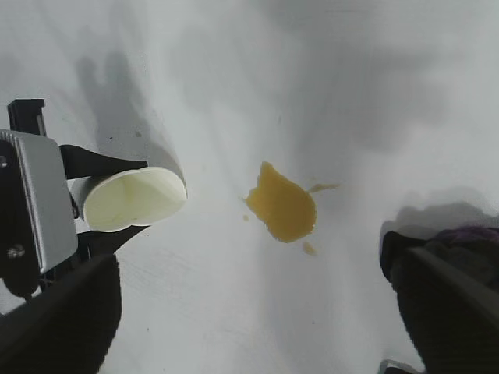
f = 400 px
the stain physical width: 5.2 cm.
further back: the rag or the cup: The cup.
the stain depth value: 29.0 cm.
